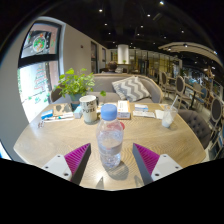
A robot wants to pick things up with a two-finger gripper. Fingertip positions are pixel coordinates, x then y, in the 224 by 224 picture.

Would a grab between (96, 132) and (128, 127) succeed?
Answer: No

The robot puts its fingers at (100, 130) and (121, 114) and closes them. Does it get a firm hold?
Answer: Yes

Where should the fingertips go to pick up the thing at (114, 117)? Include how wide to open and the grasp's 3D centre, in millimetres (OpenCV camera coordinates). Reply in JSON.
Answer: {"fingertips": [[95, 123], [123, 122]], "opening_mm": 56, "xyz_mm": [-6, 24, 174]}

